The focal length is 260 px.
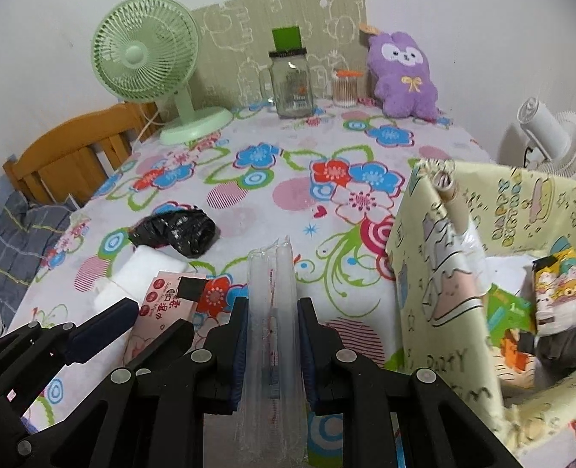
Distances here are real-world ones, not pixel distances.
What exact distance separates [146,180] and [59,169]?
0.696 metres

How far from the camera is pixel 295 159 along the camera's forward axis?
0.356 metres

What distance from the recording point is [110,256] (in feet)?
0.867

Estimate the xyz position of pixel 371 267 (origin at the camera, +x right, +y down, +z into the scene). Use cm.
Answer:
(7.1, 2.8, 21.3)

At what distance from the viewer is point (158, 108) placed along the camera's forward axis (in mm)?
592

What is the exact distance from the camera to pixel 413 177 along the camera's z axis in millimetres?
141

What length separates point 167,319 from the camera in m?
0.133

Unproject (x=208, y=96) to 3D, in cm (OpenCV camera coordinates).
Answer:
(-19.4, -34.9, 57.6)

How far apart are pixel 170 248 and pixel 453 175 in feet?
0.867

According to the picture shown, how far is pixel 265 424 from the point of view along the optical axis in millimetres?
82

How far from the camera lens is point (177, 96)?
0.461 meters

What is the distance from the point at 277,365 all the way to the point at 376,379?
4.4cm

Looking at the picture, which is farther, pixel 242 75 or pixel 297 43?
pixel 242 75

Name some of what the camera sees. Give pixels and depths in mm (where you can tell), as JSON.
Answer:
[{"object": "yellow patterned fabric bin", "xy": [488, 272], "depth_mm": 145}, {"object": "clear plastic packet", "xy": [272, 332]}]

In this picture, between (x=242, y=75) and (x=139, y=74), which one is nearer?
(x=139, y=74)

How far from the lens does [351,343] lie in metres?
0.168

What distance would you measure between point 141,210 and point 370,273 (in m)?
0.299

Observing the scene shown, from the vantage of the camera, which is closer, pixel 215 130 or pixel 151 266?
pixel 151 266
